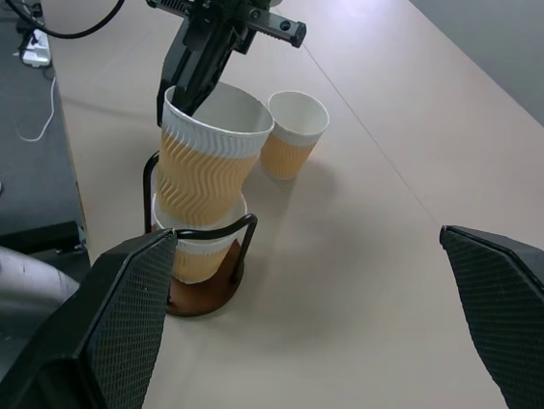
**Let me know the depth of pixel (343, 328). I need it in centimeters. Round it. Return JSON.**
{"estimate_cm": 37}

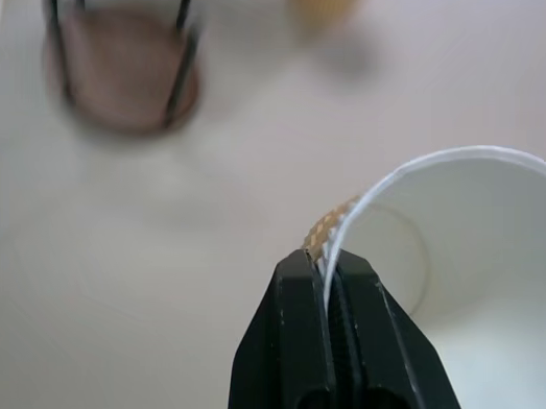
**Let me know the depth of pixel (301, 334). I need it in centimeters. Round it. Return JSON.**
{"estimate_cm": 6}

